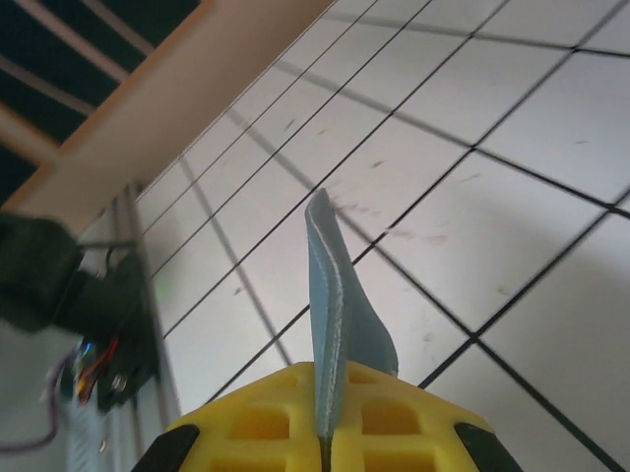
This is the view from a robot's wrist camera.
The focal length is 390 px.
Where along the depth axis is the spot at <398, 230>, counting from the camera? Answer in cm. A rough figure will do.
approx. 28 cm
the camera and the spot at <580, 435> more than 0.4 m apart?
no
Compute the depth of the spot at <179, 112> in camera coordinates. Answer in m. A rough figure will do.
approx. 0.63 m
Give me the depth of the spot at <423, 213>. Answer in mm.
approx. 273 mm
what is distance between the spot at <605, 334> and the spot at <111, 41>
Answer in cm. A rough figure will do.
approx. 65 cm
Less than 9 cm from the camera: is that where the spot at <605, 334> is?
no
